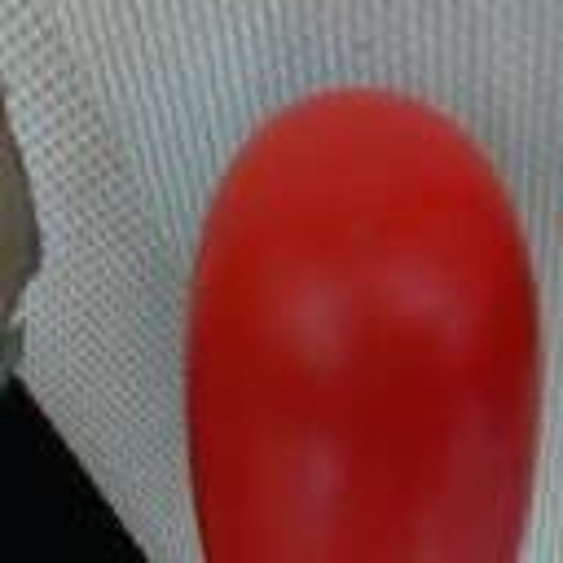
<question>How far off is the spot at 46,85 from whoever took this picture? A rough figure will do. Tell me briefly.</question>
<answer>Somewhere near 10 centimetres.</answer>
<question>What distance separates the spot at 28,151 from the camera? A rough figure will do. Tell me briefly.</question>
<answer>Around 11 centimetres.</answer>
<question>The spot at 186,252 is how far from the camera? A rough figure will do. Tell me briefly.</question>
<answer>12 centimetres or so.</answer>
<question>If I'm looking through this camera, how far away is the spot at 54,208? A rough figure will do. Tell me briefly.</question>
<answer>Close to 11 centimetres.</answer>
<question>how far away is the spot at 182,200 from the camera in this shot
A rough figure will do. Tell me briefly.</question>
<answer>Around 11 centimetres.</answer>
<question>What distance separates the spot at 182,200 from the spot at 186,252? A rough figure will do. Tell me briefly.</question>
<answer>It's about 1 centimetre.</answer>
<question>The spot at 81,230 from the spot at 46,85, distance? A rough figure will do. Tell me briefly.</question>
<answer>About 2 centimetres apart.</answer>
